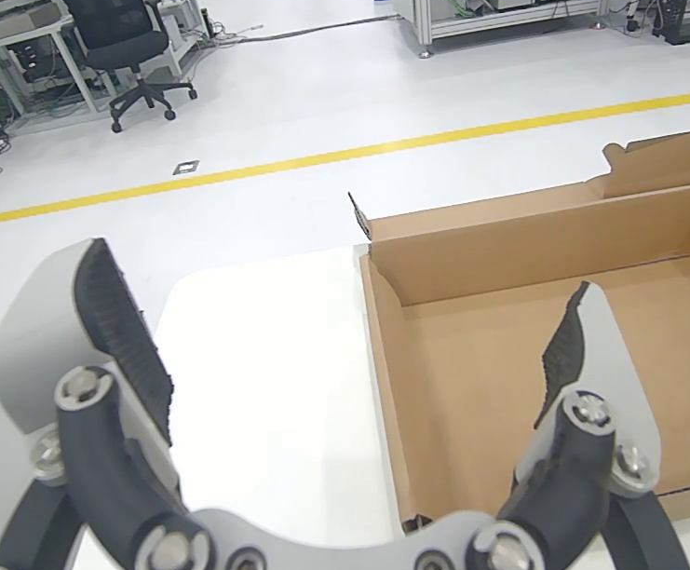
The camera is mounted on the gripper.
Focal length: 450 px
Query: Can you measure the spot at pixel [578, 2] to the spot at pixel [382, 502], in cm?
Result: 345.6 cm
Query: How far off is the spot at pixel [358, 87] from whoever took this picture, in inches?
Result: 105.3 in
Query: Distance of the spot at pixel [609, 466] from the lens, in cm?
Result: 7.6 cm
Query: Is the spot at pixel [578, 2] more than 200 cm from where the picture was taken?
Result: Yep
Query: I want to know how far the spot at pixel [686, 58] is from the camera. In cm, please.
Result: 228.8 cm
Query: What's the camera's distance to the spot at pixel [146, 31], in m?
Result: 2.772 m
